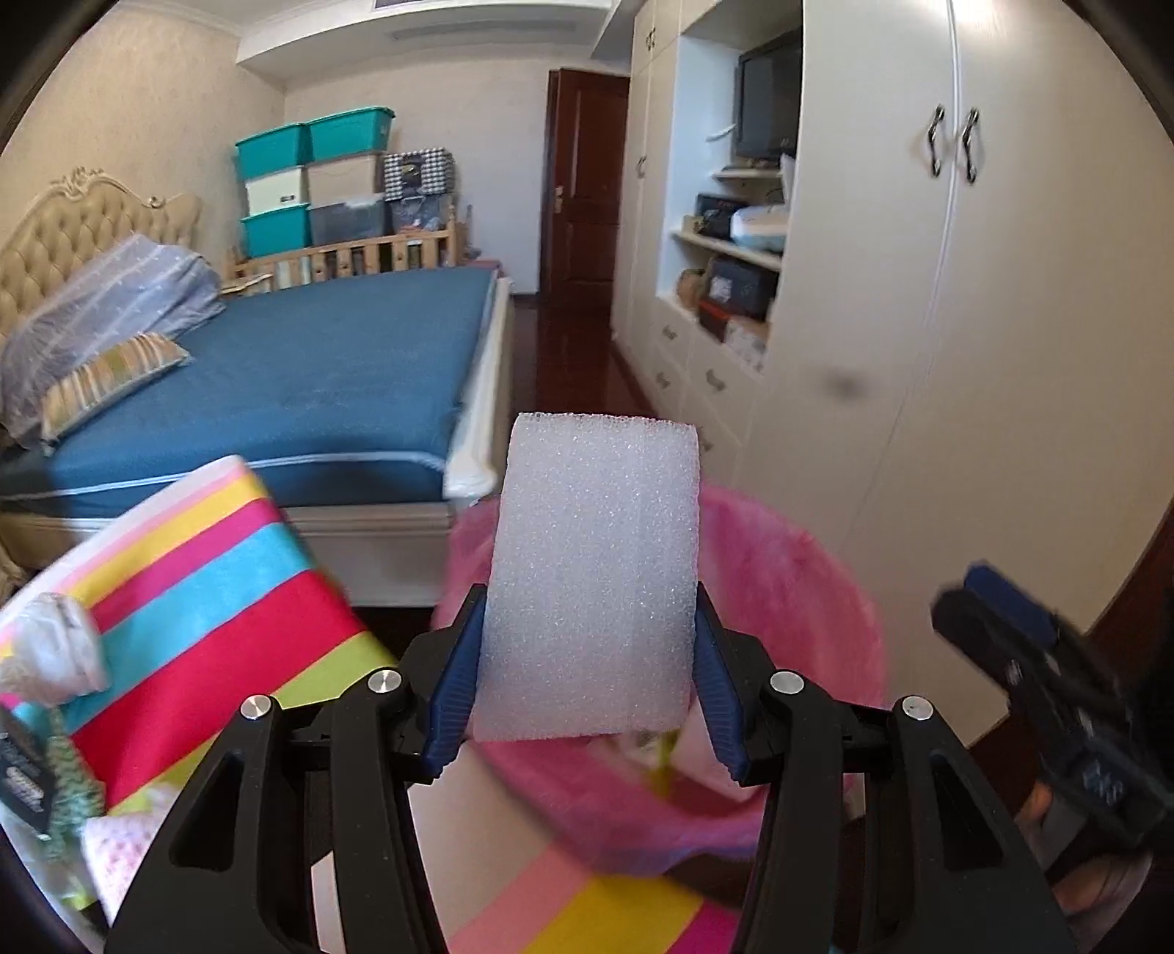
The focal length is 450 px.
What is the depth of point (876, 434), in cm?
67.0
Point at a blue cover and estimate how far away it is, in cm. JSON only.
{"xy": [336, 385], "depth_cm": 75.9}
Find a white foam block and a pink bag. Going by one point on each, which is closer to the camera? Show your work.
White foam block: at (593, 581), depth: about 10.7 cm
Pink bag: at (772, 584), depth: about 28.4 cm
Comparison: 10.7 < 28.4
Answer: white foam block
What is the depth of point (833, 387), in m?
0.782
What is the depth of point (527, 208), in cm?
324.5
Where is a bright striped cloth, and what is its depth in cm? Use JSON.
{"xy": [221, 571], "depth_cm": 22.6}
